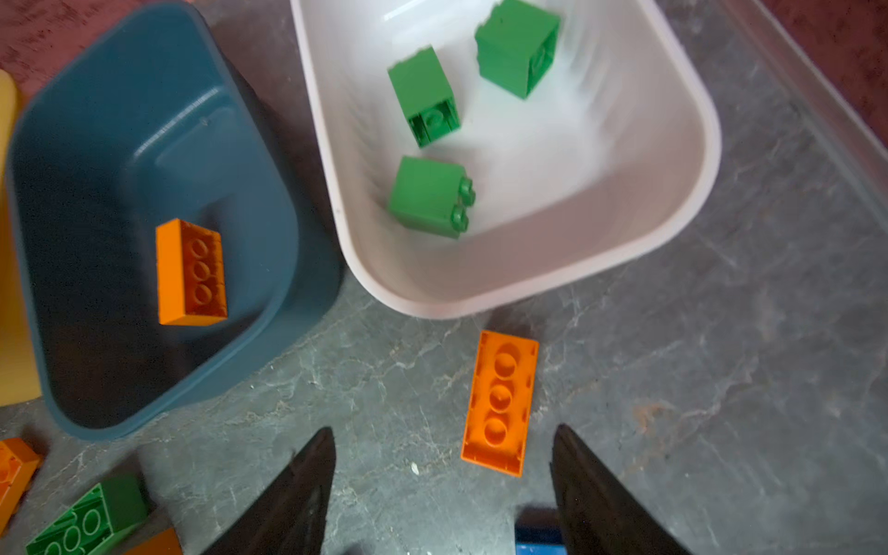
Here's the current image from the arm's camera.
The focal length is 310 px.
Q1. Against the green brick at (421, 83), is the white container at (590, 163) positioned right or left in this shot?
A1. right

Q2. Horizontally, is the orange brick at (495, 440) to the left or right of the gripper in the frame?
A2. right

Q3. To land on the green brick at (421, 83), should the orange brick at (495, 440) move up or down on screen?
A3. up

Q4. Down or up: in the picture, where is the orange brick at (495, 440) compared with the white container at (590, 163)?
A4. down

